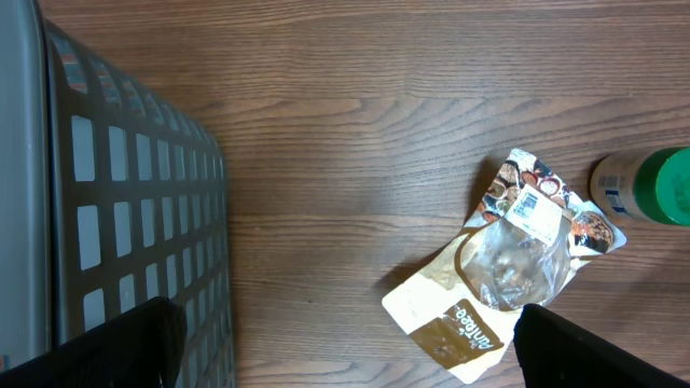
> How much is the width of the white label @ (535, 215)? A rough figure will do.
49 millimetres
> Please determine how far apart the white label @ (535, 215) and the bottle @ (640, 178) are. A rough figure will do.
86 millimetres
> distance from camera to the white label @ (535, 215)? A rough figure will do.
319 millimetres
